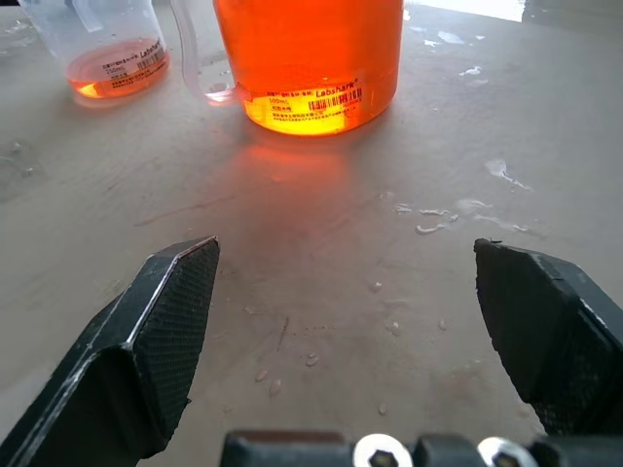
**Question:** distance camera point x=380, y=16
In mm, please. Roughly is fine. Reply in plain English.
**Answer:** From the viewpoint of this photo, point x=380, y=16 is 162 mm away.

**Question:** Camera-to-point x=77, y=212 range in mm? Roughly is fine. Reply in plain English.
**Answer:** The depth of point x=77, y=212 is 183 mm.

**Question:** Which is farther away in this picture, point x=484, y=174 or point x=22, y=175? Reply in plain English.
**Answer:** From the camera's viewpoint, the farther of point x=484, y=174 and point x=22, y=175 is point x=22, y=175.

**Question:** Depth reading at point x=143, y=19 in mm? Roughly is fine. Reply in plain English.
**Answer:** From where the picture was taken, point x=143, y=19 is about 235 mm away.

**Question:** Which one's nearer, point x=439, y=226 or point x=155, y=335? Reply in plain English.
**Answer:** Between point x=155, y=335 and point x=439, y=226, the nearer to the camera turns out to be point x=155, y=335.

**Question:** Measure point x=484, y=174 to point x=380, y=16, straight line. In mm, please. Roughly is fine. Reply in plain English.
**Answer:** The segment joining point x=484, y=174 and point x=380, y=16 has a length of 80 mm.

